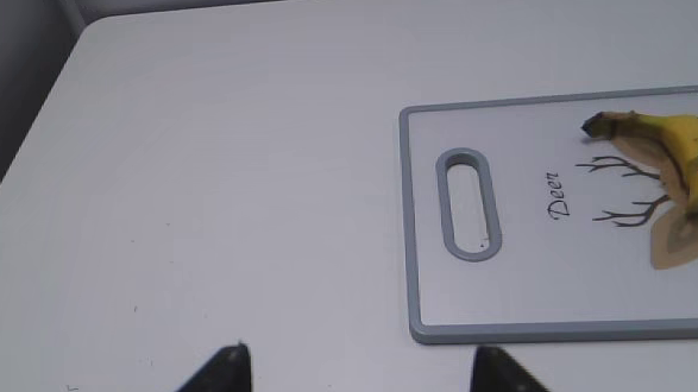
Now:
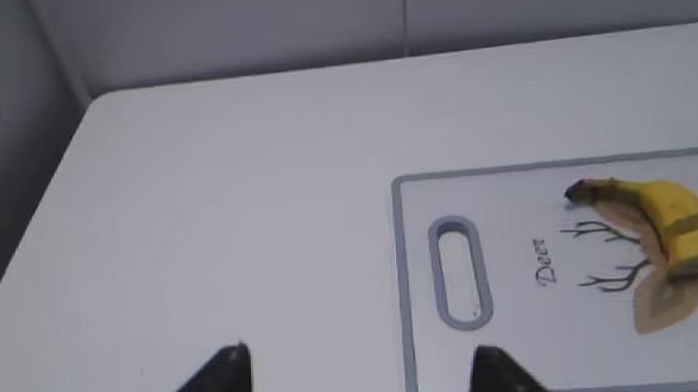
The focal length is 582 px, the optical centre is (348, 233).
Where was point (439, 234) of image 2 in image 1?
[447, 167]
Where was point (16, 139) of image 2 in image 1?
[7, 61]
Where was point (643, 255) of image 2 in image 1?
[663, 191]
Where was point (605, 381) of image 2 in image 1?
[617, 315]
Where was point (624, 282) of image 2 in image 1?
[641, 217]
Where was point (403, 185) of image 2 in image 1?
[411, 116]
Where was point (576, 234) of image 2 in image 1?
[592, 168]
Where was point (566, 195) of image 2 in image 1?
[584, 128]
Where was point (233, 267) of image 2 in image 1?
[232, 195]
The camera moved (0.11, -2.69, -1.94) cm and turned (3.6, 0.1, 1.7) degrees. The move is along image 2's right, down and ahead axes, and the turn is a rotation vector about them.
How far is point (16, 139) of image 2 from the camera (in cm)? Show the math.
In image 1: (7, 61)
Lens distortion: small
With the camera's turn undone = (7, 61) rotated by (-3.6, -0.1, -1.7) degrees = (7, 110)
Shift in y = 110 - 139 = -29 px
Pixels from centre = 110 - 233 = -123 px
Depth = (focal length * move down - pixels from centre * move ahead) / shift = (582 * (-2.69) - (-123) * (-1.94)) / (-29) = (-1565.58 - 238.62) / (-29) = -1804.2 / (-29) = 62.2 cm
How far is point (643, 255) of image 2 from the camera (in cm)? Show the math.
In image 1: (663, 191)
Lens distortion: small
With the camera's turn undone = (663, 191) rotated by (-3.6, -0.1, -1.7) degrees = (660, 218)
Shift in y = 218 - 255 = -37 px
Pixels from centre = 218 - 233 = -15 px
Depth = (focal length * move down - pixels from centre * move ahead) / shift = (582 * (-2.69) - (-15) * (-1.94)) / (-37) = (-1565.58 - 29.1) / (-37) = -1594.68 / (-37) = 43.1 cm
